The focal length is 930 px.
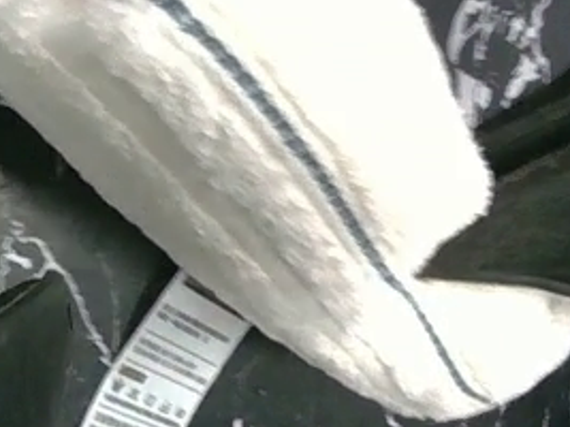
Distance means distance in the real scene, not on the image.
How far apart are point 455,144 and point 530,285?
0.047 metres

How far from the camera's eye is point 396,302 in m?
0.178

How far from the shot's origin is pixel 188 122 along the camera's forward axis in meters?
0.124

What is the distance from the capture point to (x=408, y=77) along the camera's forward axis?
0.475ft

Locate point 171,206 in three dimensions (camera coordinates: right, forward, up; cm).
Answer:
(-1.7, 14.4, 0.1)

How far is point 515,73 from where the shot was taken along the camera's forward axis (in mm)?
290

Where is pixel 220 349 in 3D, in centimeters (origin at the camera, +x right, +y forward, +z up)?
(-1.5, 22.1, -3.2)

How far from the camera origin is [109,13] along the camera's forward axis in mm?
113

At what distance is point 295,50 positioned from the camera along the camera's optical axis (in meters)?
0.124

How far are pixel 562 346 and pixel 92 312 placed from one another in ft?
0.353

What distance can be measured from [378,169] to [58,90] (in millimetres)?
51

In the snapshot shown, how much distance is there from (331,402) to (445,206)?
0.106 meters

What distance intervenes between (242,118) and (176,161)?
13 millimetres

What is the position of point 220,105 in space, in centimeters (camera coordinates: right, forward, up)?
(-0.8, 12.3, 1.4)

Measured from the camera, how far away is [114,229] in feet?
0.631

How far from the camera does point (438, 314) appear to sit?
188 mm

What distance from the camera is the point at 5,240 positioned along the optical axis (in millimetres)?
175
